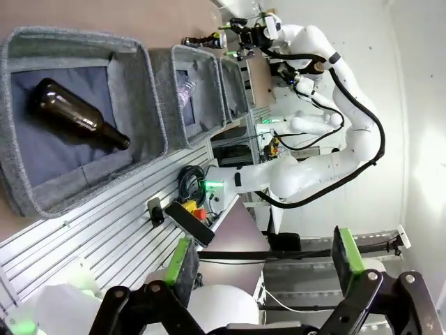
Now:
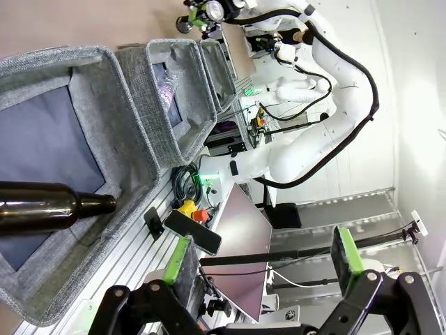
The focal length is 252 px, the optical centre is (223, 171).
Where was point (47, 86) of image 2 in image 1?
[91, 62]
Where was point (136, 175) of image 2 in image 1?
[147, 148]
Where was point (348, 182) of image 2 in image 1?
[354, 222]
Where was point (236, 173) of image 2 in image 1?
[239, 184]
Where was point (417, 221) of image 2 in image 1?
[401, 234]
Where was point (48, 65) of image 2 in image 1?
[98, 43]
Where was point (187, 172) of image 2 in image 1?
[194, 175]
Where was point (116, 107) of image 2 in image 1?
[141, 91]
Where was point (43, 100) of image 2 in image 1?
[86, 72]
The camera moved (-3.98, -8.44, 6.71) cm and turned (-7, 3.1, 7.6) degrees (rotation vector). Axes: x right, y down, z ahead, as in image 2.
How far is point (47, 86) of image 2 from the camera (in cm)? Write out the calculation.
Match in image 1: (91, 62)
Lens distortion: too large to triangulate
Depth ≈ 26.6 cm
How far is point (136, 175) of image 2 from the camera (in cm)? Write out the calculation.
Match in image 1: (147, 148)
Lens distortion: small
With the camera's turn undone = (147, 148) rotated by (7, -3.1, -7.6) degrees = (126, 127)
Disparity in y = 127 - 175 = -48 px
Pixels from centre = 127 - 171 = -44 px
Depth = (focal length × move down - pixels from centre × move ahead) / disparity = (252 × (-8.44) - (-44) × 6.71) / (-48) = (-2126.88 - (-295.24)) / (-48) = -1831.64 / (-48) = 38.2 cm
